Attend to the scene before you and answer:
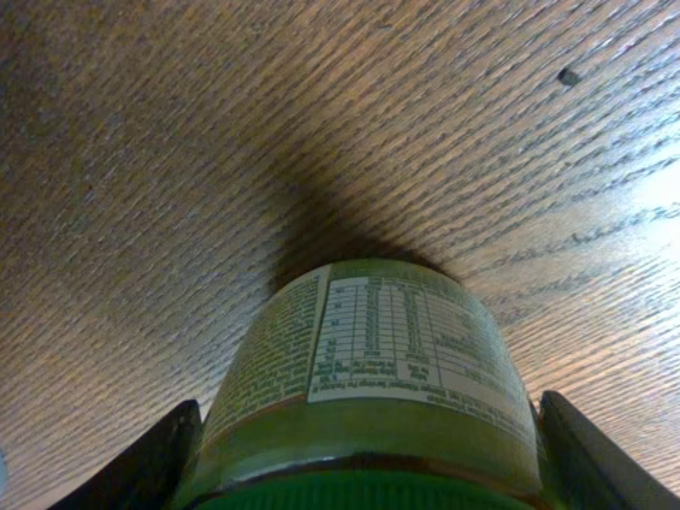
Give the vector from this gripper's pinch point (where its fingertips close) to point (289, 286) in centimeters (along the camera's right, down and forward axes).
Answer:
(-1.8, -2.7, 1.5)

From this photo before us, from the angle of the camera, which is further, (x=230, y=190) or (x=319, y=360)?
(x=230, y=190)

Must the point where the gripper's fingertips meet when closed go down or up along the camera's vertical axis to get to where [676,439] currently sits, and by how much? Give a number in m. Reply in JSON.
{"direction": "down", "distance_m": 0.018}

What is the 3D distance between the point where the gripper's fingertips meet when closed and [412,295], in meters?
0.028

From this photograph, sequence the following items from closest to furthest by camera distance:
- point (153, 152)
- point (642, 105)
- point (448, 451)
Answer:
point (448, 451), point (642, 105), point (153, 152)

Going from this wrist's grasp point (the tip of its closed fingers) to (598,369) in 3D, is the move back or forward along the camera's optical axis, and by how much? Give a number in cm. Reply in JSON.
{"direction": "forward", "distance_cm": 2.2}

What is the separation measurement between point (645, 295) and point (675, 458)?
2.34 inches

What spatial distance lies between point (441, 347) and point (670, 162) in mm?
63

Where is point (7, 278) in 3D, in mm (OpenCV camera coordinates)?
(-92, 7, 133)

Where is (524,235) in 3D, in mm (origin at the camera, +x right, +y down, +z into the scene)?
(43, -4, 103)

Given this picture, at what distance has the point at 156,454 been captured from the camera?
2.89 inches

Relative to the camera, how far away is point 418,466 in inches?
2.30

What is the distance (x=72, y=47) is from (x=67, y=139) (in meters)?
0.021

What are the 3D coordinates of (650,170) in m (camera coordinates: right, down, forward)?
(0.066, -0.018, 0.092)

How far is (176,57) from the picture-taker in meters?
0.098

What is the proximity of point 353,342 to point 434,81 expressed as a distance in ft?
0.177

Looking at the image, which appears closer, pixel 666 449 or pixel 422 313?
pixel 422 313

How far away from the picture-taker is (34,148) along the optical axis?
0.113 meters

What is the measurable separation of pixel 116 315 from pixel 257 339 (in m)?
0.059

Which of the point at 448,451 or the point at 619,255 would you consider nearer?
the point at 448,451

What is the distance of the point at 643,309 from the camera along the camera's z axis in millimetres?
107

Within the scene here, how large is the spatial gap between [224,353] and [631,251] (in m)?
0.108

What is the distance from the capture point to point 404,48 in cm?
9.0

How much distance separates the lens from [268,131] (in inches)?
4.00

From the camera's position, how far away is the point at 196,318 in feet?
0.424

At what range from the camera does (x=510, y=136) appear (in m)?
0.094

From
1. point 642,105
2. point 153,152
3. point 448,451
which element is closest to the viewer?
point 448,451
